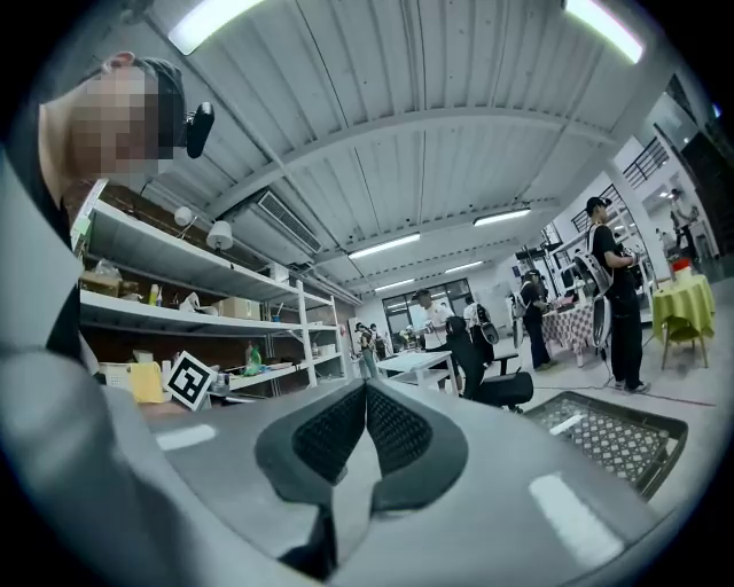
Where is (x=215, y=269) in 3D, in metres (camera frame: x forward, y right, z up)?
(1.048, -1.145, 0.168)

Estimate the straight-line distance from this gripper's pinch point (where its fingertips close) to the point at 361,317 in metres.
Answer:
5.176

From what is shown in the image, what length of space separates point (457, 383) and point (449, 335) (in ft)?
3.428

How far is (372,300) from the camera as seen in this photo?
5.275 meters

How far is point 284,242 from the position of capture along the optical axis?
2.096 metres

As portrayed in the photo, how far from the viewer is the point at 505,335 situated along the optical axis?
180.81 inches

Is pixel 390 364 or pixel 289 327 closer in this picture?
pixel 289 327

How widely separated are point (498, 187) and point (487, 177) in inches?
16.39

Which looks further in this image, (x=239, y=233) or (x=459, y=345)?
(x=239, y=233)

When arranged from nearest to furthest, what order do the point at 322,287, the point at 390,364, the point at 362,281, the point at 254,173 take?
the point at 254,173, the point at 390,364, the point at 322,287, the point at 362,281

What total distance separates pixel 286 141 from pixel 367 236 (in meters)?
2.002

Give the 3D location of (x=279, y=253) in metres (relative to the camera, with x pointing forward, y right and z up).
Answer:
(2.301, -1.264, 0.553)

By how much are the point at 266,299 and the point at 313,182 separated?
4.895ft

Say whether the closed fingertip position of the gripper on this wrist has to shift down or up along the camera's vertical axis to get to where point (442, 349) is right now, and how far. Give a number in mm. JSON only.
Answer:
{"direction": "down", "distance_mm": 707}

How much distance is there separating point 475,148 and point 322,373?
3841mm

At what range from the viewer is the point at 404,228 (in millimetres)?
2915

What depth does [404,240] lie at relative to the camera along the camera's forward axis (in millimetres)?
2573

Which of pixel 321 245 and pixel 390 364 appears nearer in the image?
pixel 390 364

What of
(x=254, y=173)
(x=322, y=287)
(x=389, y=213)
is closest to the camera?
(x=254, y=173)

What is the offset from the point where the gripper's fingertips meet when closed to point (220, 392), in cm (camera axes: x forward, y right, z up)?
(10.2, -23.4, -11.2)

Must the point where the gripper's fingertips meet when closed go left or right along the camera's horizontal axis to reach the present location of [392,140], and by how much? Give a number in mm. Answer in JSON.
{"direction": "right", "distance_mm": 257}

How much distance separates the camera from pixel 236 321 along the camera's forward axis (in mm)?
1005

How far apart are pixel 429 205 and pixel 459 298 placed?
3.579 metres

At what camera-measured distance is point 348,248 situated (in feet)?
10.171

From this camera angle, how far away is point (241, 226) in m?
1.591

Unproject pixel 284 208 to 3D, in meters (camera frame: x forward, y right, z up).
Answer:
(1.692, -0.906, 0.930)

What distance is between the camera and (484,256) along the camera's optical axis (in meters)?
4.264
